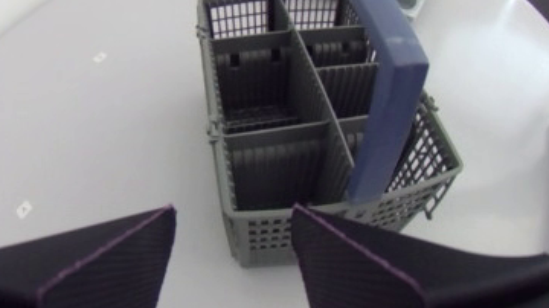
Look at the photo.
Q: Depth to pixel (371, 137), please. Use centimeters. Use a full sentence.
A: In camera coordinates, pixel (371, 137) has a depth of 14.3 centimetres.
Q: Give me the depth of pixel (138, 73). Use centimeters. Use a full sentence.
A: In camera coordinates, pixel (138, 73) has a depth of 39.7 centimetres.
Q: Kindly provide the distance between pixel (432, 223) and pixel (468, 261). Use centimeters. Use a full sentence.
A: The distance from pixel (432, 223) to pixel (468, 261) is 27.7 centimetres.
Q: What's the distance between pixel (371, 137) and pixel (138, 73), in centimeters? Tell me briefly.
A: Straight-line distance, pixel (371, 137) to pixel (138, 73): 34.2 centimetres.
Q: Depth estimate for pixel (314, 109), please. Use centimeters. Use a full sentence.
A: The camera sees pixel (314, 109) at a depth of 25.2 centimetres.
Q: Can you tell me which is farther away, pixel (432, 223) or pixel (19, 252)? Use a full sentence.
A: In terms of distance to the camera, between pixel (432, 223) and pixel (19, 252) the larger belongs to pixel (432, 223).
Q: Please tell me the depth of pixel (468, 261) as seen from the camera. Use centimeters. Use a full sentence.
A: Measured from the camera, pixel (468, 261) is 5.5 centimetres away.
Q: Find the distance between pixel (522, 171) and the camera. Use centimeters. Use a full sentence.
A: From where the picture was taken, pixel (522, 171) is about 33.8 centimetres away.
